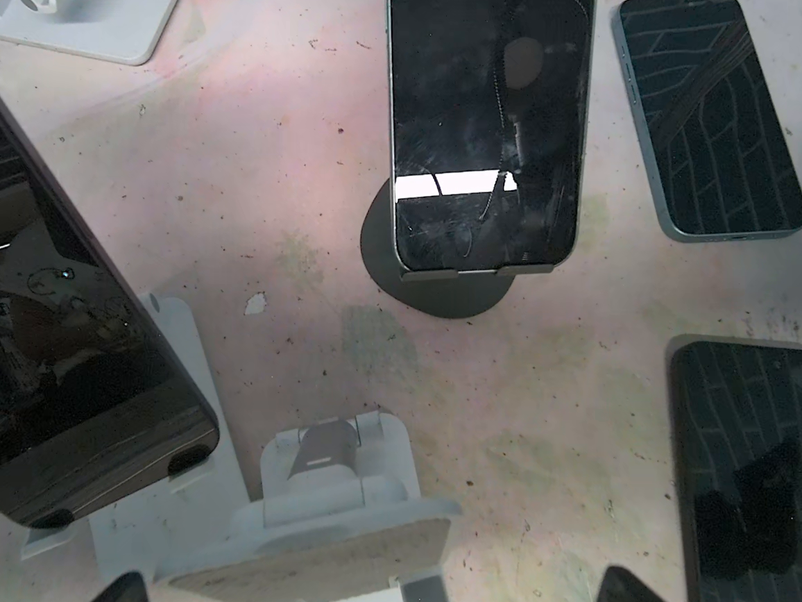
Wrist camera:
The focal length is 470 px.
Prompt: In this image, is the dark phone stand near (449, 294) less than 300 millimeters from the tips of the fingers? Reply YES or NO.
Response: YES

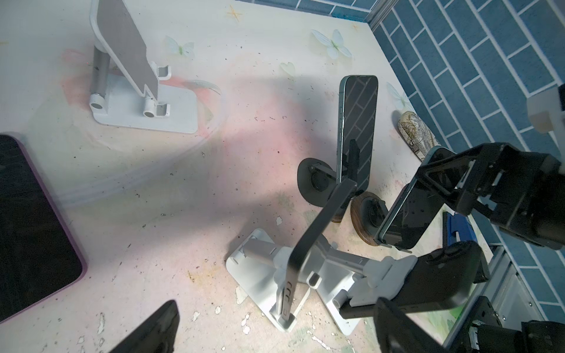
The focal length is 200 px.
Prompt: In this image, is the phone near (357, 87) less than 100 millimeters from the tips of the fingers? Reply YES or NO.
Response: NO

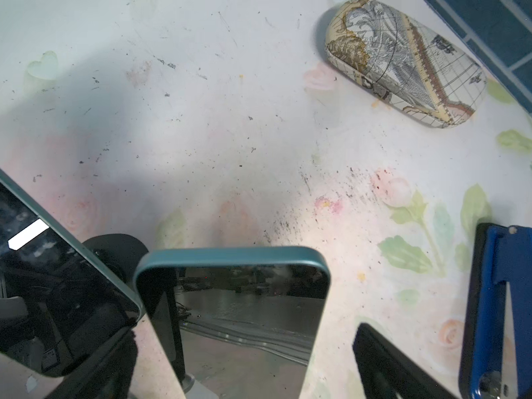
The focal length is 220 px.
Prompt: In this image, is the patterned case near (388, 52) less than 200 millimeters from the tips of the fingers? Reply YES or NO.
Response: NO

